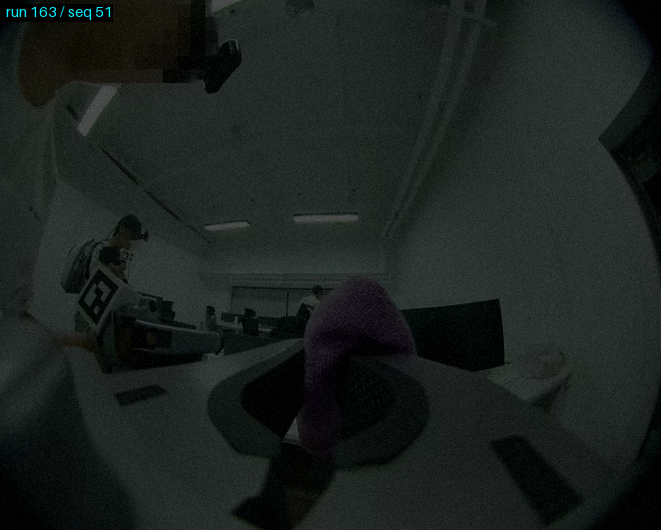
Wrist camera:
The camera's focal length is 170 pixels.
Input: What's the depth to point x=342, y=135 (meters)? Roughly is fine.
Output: Roughly 1.9 meters.
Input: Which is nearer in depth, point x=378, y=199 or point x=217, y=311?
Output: Point x=378, y=199.
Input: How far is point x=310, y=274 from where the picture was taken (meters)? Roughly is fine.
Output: Roughly 3.9 meters.
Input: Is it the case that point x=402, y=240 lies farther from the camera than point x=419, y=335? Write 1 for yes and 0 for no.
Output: 1
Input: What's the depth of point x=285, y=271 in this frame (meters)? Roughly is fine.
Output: Roughly 4.4 meters.
